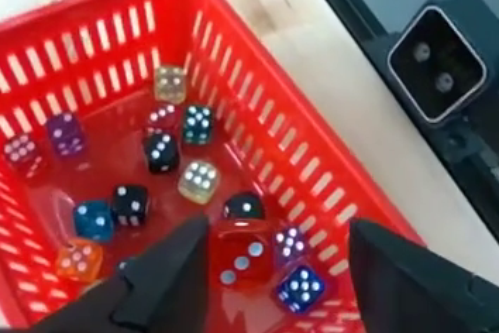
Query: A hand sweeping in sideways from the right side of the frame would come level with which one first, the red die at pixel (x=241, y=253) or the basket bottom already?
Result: the red die
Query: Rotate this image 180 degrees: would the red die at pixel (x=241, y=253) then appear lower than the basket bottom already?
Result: no
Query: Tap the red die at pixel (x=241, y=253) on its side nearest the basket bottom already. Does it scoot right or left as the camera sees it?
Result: right
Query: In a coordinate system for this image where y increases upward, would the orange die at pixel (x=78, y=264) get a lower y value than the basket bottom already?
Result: yes
